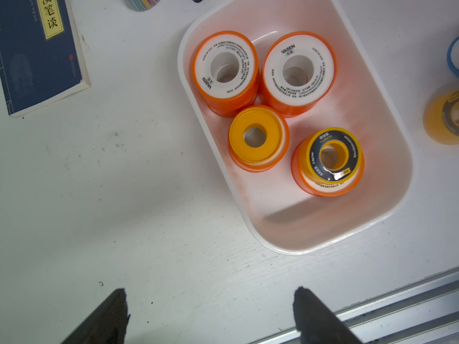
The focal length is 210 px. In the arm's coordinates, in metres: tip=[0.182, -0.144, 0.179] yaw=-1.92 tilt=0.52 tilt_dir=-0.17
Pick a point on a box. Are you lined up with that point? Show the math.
Box: pixel (309, 218)
Going straight down, the gripper lands at: (231, 230)
Error right in the image ~ 0.094 m
Error up in the image ~ 0.016 m
Image right, in the arm's axes = (cos(yaw), sin(yaw)) = (cos(-1.92), sin(-1.92)) = (-0.342, -0.940)
Image up, in the arm's axes = (-sin(yaw), cos(yaw)) = (0.940, -0.342)
Move = error right * image right + error up * image up = 0.094 * (-0.342, -0.940) + 0.016 * (0.940, -0.342) = (-0.017, -0.094) m
Goal = tip + move = (0.182, -0.144) + (-0.017, -0.094) = (0.165, -0.238) m
Distance to move = sqrt((-0.017)**2 + (-0.094)**2) = 0.096 m
Lined up (within 0.02 m)? 0.096 >= 0.02, so no
